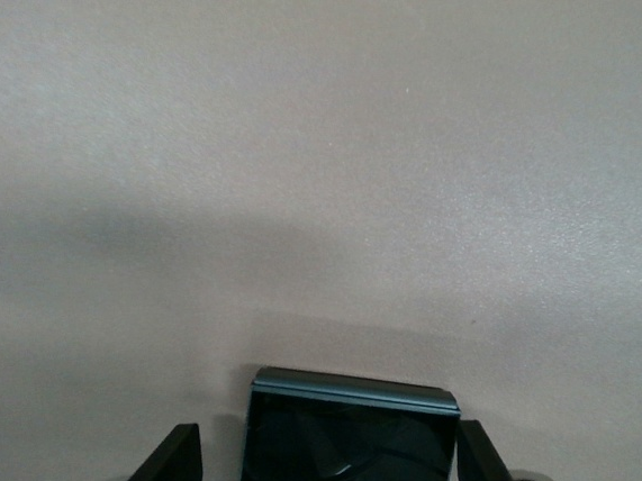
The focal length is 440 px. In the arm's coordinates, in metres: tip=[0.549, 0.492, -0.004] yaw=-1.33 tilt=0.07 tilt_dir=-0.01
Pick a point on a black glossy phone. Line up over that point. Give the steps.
Black glossy phone: pixel (344, 461)
Going straight down, the gripper lands at: (329, 429)
Error right in the image ≈ 0.006 m
Error up in the image ≈ 0.000 m
Image right, in the arm's axes = (cos(yaw), sin(yaw)) = (cos(-1.33), sin(-1.33)) = (0.238, -0.971)
Image up, in the arm's axes = (-sin(yaw), cos(yaw)) = (0.971, 0.238)
Move = error right * image right + error up * image up = 0.006 * (0.238, -0.971) + 0.000 * (0.971, 0.238) = (0.001, -0.006) m
Goal = tip + move = (0.549, 0.492) + (0.001, -0.006) = (0.550, 0.486) m
Distance to move = sqrt(0.001^2 + (-0.006)^2) = 0.006 m
Lined up to begin with (within 0.02 m)? 0.006 < 0.02, so yes
